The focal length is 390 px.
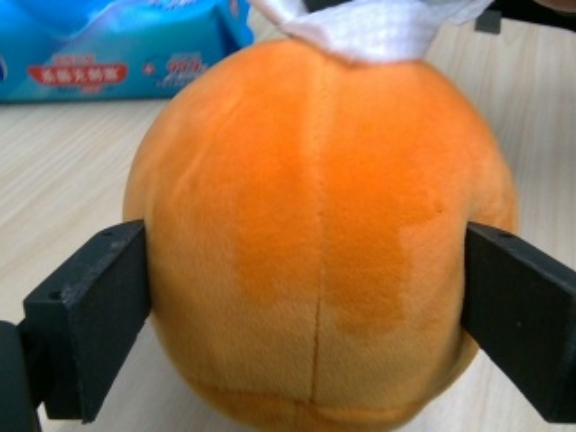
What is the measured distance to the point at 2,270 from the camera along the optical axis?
0.173m

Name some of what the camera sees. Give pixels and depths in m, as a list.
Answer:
- orange plush ball (315, 234): 0.072 m

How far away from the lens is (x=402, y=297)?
0.245 feet

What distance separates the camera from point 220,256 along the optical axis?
7.6 cm

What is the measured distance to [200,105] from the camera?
0.282ft

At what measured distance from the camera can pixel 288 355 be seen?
0.076 metres

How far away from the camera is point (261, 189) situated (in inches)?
2.91

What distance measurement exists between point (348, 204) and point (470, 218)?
0.112ft

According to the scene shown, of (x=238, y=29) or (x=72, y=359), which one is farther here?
(x=238, y=29)

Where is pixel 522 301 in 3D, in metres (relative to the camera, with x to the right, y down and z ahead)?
(0.043, 0.016, 0.074)

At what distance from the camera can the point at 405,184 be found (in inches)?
2.98

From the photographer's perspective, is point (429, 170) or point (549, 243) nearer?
point (429, 170)

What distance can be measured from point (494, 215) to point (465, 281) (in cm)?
1.8

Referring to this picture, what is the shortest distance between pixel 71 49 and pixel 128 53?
3.4 centimetres

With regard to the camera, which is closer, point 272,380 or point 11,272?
point 272,380

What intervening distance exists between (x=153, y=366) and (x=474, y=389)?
12.4 centimetres

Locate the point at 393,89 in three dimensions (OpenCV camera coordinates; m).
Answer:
(0.022, -0.027, 0.083)

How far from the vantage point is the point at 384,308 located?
0.074 meters
